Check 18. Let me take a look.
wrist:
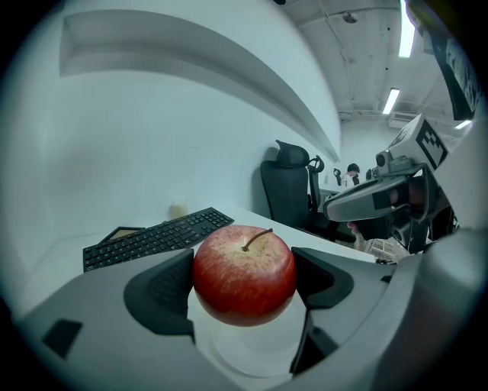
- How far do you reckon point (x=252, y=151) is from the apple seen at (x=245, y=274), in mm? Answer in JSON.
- {"estimate_mm": 672}
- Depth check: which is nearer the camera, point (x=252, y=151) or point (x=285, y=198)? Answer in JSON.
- {"estimate": "point (x=252, y=151)"}
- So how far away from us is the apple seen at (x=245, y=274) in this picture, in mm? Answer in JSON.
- {"estimate_mm": 58}
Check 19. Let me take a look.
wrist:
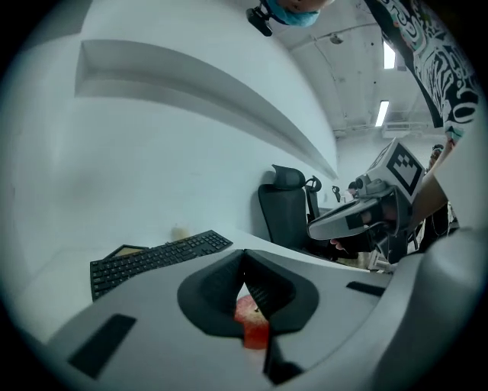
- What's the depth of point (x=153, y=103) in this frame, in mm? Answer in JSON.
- {"estimate_mm": 333}
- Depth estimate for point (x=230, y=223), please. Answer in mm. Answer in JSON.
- {"estimate_mm": 627}
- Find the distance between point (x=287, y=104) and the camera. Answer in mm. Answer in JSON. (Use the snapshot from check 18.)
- {"estimate_mm": 771}
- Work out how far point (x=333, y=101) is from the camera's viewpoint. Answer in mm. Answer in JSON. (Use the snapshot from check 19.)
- {"estimate_mm": 2000}
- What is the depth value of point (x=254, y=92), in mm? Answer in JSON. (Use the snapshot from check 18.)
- {"estimate_mm": 577}
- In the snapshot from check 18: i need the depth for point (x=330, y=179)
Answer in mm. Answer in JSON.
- {"estimate_mm": 2663}
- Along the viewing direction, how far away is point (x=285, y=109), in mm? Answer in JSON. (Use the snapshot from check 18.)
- {"estimate_mm": 816}
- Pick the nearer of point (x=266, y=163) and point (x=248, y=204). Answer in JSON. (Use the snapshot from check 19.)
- {"estimate": "point (x=248, y=204)"}
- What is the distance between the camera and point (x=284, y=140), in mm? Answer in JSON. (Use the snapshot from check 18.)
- {"estimate_mm": 876}
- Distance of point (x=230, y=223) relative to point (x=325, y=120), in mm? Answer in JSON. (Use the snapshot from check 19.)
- {"estimate_mm": 3124}
